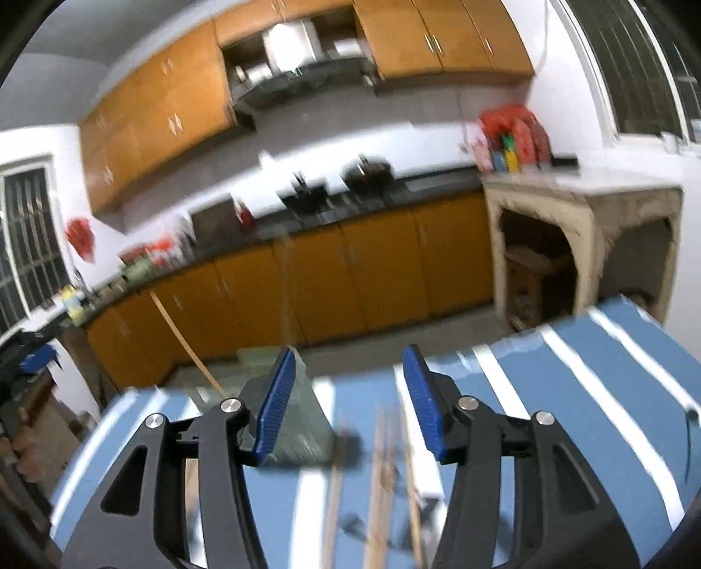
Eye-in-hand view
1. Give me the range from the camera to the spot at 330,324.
approx. 155.6 cm
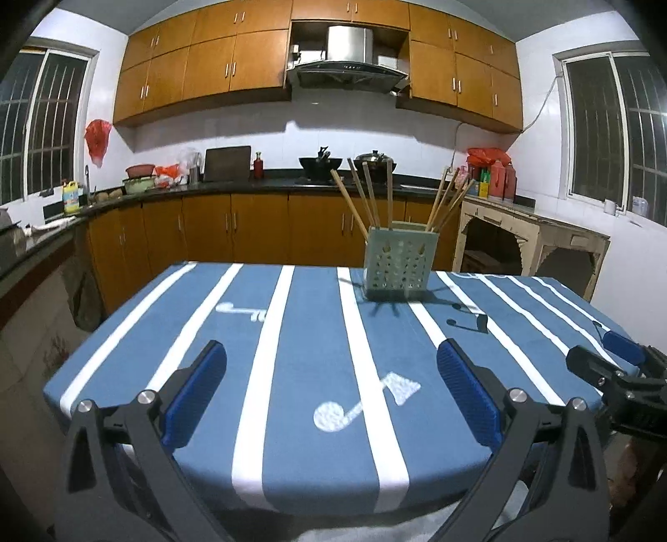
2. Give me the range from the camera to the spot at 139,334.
approx. 31.7 cm
